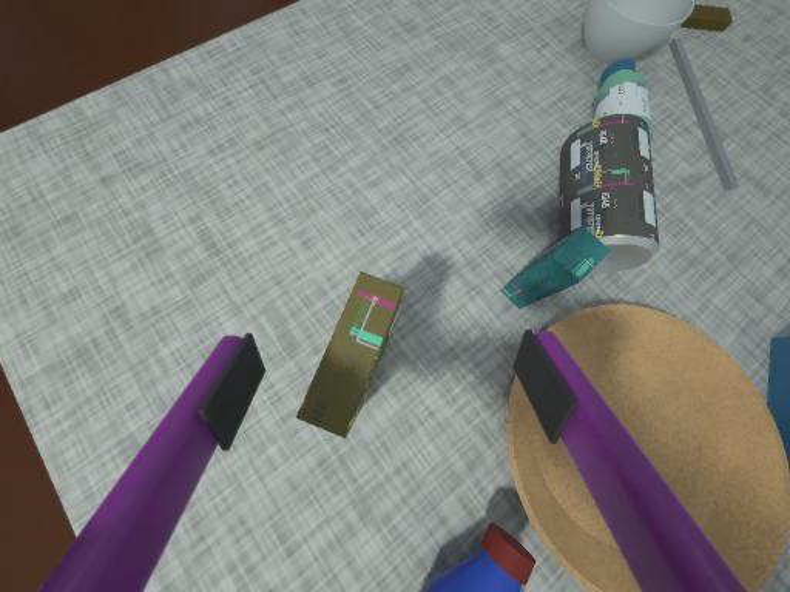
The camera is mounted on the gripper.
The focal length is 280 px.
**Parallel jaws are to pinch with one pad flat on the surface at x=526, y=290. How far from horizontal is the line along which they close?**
approx. 0 deg

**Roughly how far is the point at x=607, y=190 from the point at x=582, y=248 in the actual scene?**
approx. 78mm

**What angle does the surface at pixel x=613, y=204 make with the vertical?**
approx. 62 deg

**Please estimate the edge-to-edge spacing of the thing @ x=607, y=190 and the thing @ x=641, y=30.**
approx. 130mm

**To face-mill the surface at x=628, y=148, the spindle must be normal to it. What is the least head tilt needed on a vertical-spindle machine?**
approx. 6 deg

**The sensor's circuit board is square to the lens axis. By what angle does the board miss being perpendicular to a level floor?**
approx. 75 deg

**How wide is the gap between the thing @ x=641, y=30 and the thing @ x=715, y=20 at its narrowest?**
approx. 72mm

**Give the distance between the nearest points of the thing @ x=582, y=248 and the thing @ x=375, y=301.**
approx. 101mm

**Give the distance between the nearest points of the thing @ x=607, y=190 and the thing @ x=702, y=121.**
approx. 124mm

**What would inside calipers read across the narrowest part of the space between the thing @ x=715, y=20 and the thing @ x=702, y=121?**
approx. 35mm

